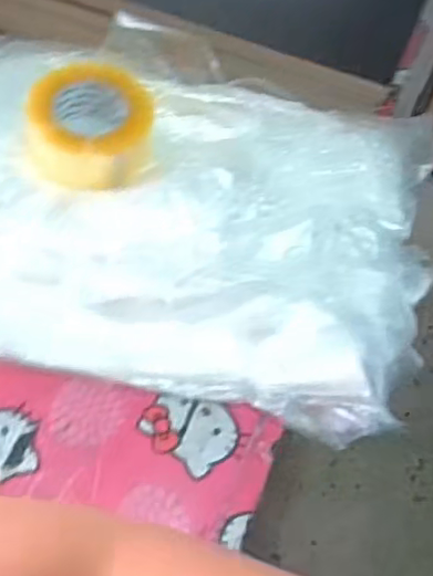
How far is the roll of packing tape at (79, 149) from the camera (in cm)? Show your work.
Edges: (25, 124), (153, 124)
Physical span: about 13.4 cm
Span in pixels = 153 - 25 = 128 px
Focal length: about 680 px
Depth = focal length * physical span / span in pixels = 680 * 13.4 / 128 = 71.2 cm
